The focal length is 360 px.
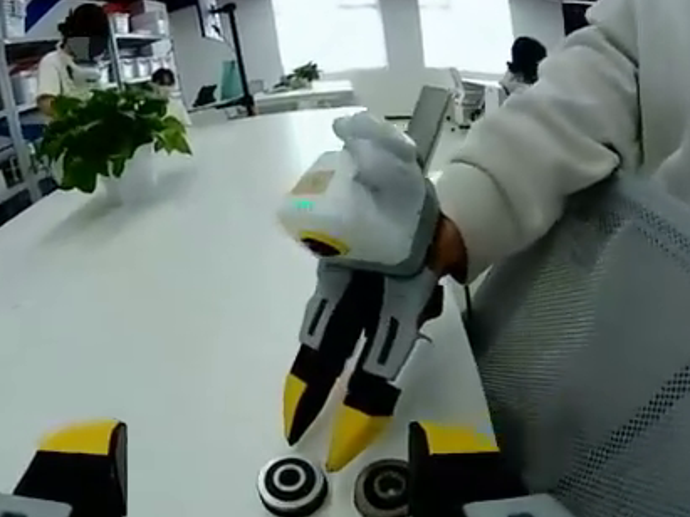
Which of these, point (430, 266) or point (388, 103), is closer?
point (430, 266)

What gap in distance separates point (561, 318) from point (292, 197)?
22.8 centimetres

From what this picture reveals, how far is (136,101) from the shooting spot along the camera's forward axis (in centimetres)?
63.3

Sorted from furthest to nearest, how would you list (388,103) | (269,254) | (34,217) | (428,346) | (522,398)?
1. (388,103)
2. (34,217)
3. (269,254)
4. (428,346)
5. (522,398)

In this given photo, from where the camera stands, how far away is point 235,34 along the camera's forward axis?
5.912 ft

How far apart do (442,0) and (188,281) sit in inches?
232.91

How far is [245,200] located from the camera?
0.646m

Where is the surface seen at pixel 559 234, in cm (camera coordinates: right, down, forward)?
(18.6, -2.1, 26.4)

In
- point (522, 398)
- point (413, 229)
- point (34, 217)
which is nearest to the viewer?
point (413, 229)

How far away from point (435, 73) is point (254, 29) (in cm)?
290.3

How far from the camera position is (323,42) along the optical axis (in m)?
4.726

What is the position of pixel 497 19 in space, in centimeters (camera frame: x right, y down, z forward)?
(266.3, -377.7, 438.6)

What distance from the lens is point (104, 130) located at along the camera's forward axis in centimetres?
58.4

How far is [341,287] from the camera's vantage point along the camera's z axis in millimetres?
229

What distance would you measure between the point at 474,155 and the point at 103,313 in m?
0.430

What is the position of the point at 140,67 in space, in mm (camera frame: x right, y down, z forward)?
(-2114, -2116, 2970)

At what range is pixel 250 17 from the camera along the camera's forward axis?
4526mm

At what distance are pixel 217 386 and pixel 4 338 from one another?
13.81 inches

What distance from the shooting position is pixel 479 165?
235 millimetres

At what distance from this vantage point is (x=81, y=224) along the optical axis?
63.5 centimetres

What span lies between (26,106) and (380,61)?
15.537ft

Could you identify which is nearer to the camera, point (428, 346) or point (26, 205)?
point (428, 346)

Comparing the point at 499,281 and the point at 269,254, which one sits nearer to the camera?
the point at 499,281
